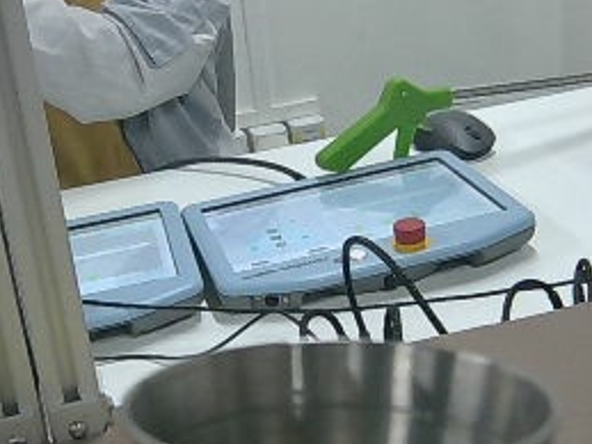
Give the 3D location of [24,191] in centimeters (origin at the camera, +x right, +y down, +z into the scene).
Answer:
(-13.4, -1.5, 51.8)

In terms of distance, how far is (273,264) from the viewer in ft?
3.09

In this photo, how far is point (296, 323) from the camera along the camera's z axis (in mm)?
858

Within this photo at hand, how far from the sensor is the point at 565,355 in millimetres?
612

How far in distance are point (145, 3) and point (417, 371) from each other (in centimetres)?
115.8

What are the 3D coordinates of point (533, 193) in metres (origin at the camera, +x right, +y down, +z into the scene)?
(0.241, -0.029, 1.092)

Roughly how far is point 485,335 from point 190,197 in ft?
1.91

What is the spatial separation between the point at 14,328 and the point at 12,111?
0.12 metres

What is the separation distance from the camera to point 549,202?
3.490 ft

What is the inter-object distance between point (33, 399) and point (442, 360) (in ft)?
1.47

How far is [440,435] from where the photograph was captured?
0.476ft

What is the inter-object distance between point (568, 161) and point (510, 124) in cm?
14.4

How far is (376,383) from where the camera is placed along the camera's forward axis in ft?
0.48

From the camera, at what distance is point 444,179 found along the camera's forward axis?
1.08 metres

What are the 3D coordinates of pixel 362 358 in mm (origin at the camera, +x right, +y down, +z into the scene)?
(9, 19, 148)

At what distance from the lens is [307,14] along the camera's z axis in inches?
100.45

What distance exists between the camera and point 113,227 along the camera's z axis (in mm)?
1045
